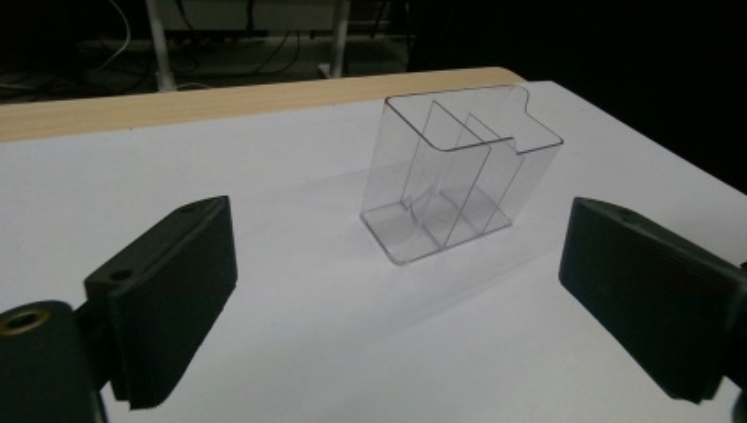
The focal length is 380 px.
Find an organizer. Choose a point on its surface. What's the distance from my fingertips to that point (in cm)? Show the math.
Where the fingertips would meet: pixel (407, 218), depth ≈ 11.2 cm
Organizer: pixel (465, 152), depth ≈ 21.9 cm
Forward = object depth − fingertip depth = 21.9 − 11.2 = 10.7 cm
Right of the fingertips ≈ 4.3 cm
Down from the fingertips ≈ -3.6 cm
Distance = √(forward² + right² + down²) = √(10.7² + 4.3² + (-3.6)²) = 12.1 cm
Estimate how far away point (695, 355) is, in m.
0.067
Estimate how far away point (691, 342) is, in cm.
6.8
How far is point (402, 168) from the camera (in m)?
0.240
